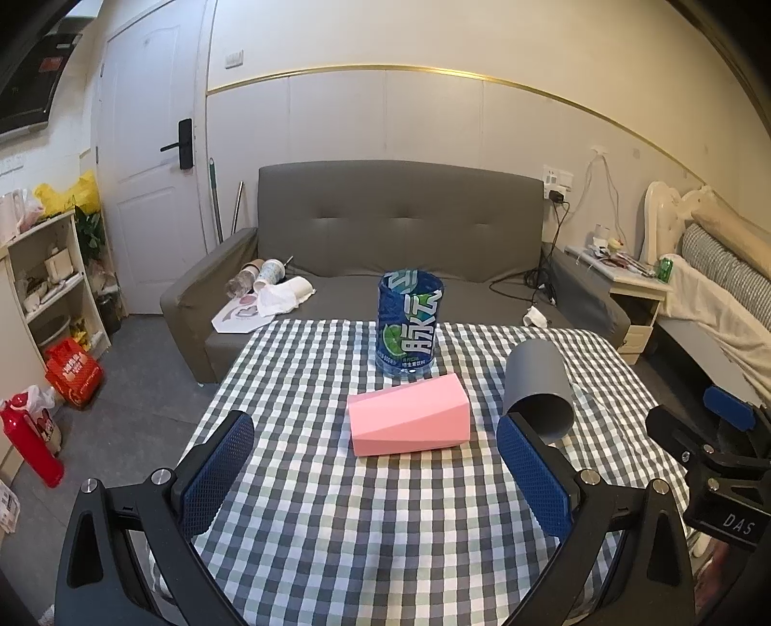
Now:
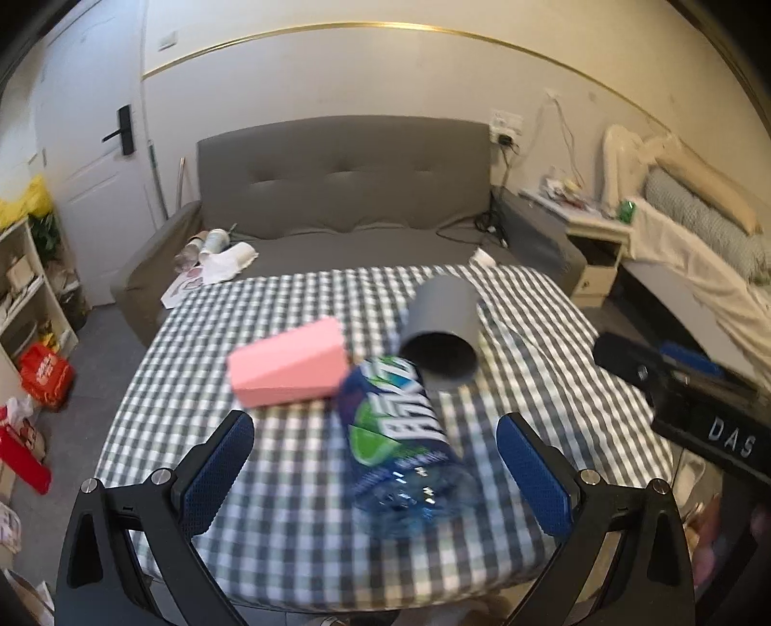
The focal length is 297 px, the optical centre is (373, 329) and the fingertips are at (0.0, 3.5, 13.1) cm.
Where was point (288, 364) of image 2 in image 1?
[415, 419]
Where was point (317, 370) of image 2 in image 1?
[442, 426]
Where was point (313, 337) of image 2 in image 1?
[439, 394]
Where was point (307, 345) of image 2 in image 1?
[434, 401]
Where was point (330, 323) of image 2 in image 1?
[453, 381]
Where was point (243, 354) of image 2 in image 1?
[363, 404]
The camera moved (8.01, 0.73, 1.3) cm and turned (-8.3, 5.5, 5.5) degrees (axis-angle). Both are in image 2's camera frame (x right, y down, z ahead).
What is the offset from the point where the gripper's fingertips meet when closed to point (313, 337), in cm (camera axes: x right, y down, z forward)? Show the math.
Same point in image 1: (439, 394)
Lens distortion: small
Corrected for the turn = (439, 394) rotated by (8.3, -5.5, -5.5) degrees = (412, 344)
Parallax in x = 412 - 313 = 99 px
Pixels from centre = 412 - 373 = 39 px
Depth = (focal length · move right - pixels from centre · move ahead) / parallax = (297 · 8.01 - 39 · 1.3) / 99 = (2378.97 - 50.7) / 99 = 2328.27 / 99 = 23.5 cm
Right of the camera = (x - centre x) · depth / focal length = (313 - 373) · 23.5 / 297 = -4.7 cm
Down from the camera = (y - centre y) · depth / focal length = (337 - 329) · 23.5 / 297 = 0.6 cm
From the fingertips = (right, down, depth) - fingertips = (-4.7, 0.6, 23.5) - (0.0, 3.5, 13.1) = (-4.7, -2.9, 10.4) cm
Would the fingertips close on that exact spot? no
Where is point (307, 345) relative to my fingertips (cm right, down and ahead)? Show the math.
Same point in image 1: (434, 401)
Lens distortion: small
Corrected for the turn = (434, 401) rotated by (8.3, -5.5, -5.5) degrees = (408, 351)
Parallax in x = 408 - 307 = 101 px
Pixels from centre = 408 - 373 = 35 px
Depth = (focal length · move right - pixels from centre · move ahead) / parallax = (297 · 8.01 - 35 · 1.3) / 101 = (2378.97 - 45.5) / 101 = 2333.47 / 101 = 23.1 cm
Right of the camera = (x - centre x) · depth / focal length = (307 - 373) · 23.1 / 297 = -5.1 cm
Down from the camera = (y - centre y) · depth / focal length = (345 - 329) · 23.1 / 297 = 1.2 cm
From the fingertips = (right, down, depth) - fingertips = (-5.1, 1.2, 23.1) - (0.0, 3.5, 13.1) = (-5.1, -2.3, 10.0) cm
Would the fingertips close on that exact spot? no
